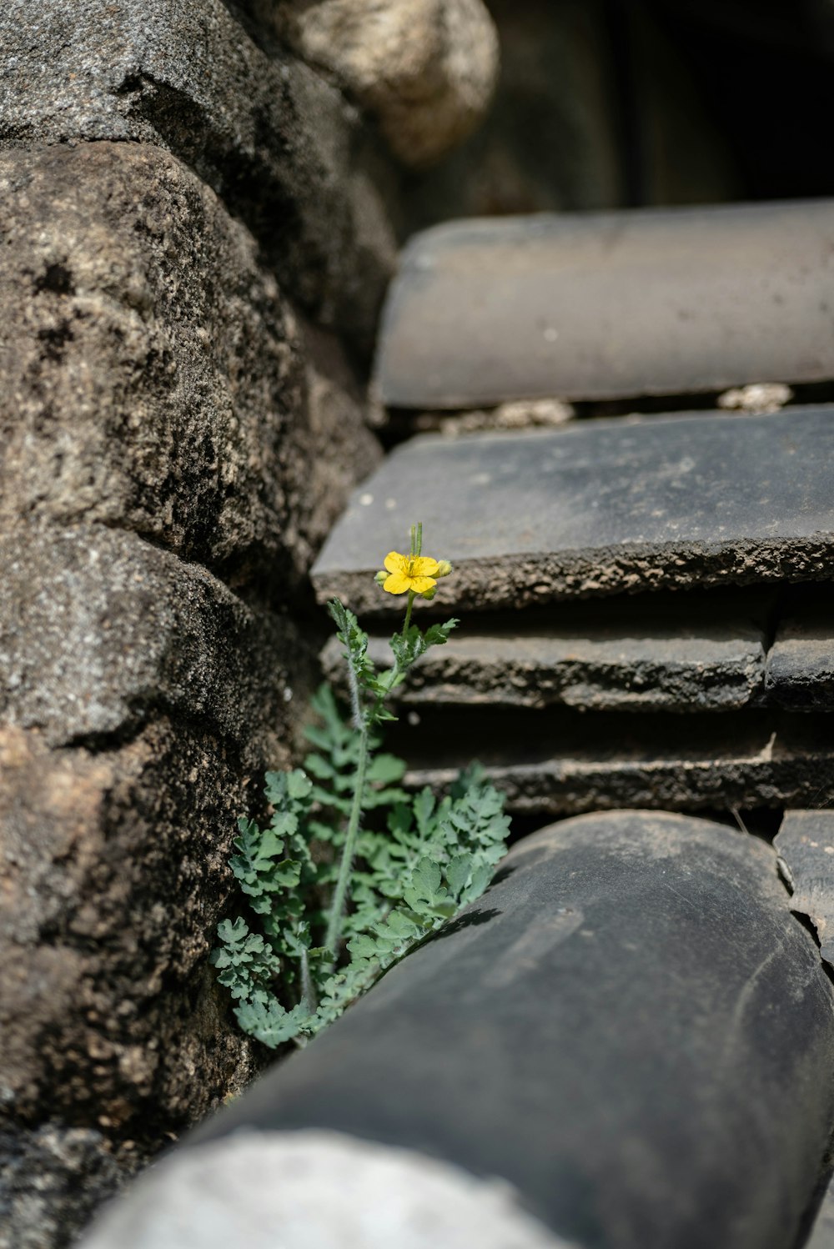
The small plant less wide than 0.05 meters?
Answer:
no
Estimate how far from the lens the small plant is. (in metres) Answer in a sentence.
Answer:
It's about 0.516 meters away.
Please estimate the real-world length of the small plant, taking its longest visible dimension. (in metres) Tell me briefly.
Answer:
0.185 meters end to end.
